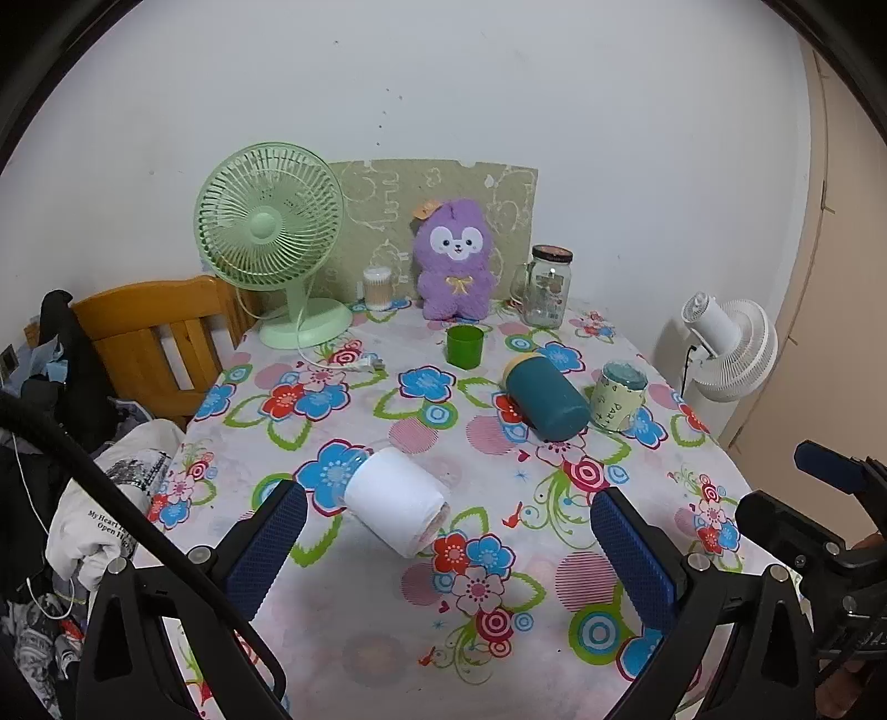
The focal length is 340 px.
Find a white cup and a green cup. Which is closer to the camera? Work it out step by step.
White cup: pixel (397, 502), depth ~ 23.3 cm
Green cup: pixel (464, 346), depth ~ 45.6 cm
Comparison: 23.3 < 45.6
Closer: white cup
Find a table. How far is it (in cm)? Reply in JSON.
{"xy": [344, 637], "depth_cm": 19.3}
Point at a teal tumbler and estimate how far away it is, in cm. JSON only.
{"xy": [546, 402], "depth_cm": 35.3}
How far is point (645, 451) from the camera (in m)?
0.352
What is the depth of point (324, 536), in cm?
26.3
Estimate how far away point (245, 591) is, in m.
0.063
